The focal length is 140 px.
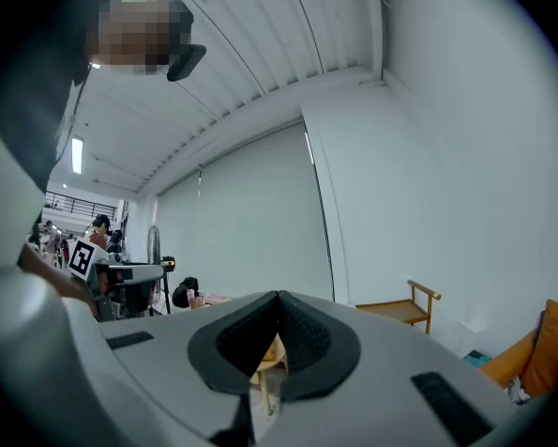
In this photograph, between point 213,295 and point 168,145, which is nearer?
point 213,295

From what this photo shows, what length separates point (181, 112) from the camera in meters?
1.394

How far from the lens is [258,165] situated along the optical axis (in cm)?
161.1

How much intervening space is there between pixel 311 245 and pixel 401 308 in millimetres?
833

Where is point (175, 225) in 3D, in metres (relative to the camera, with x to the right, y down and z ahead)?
(-1.814, 0.040, 2.193)

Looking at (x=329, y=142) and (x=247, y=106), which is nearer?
(x=329, y=142)

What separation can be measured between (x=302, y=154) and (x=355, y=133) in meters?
0.574

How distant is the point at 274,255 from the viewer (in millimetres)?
1371

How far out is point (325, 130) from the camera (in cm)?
113.1

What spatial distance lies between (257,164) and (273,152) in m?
0.237

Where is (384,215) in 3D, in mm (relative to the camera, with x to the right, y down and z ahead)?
(741, -57, 858)

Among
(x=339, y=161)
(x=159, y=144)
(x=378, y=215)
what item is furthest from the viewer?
(x=159, y=144)

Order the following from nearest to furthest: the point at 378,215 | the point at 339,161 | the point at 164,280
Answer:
the point at 378,215 < the point at 339,161 < the point at 164,280

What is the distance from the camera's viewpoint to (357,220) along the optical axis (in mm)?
936

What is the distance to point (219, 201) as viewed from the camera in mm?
1782

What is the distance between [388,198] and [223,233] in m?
1.703

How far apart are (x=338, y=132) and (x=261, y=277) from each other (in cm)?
155.9

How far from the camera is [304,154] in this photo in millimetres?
1406

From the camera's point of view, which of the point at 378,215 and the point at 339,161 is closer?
the point at 378,215

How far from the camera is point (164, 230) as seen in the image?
93.26 inches

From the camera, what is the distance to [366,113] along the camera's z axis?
0.991m

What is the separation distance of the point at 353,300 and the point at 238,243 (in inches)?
48.86
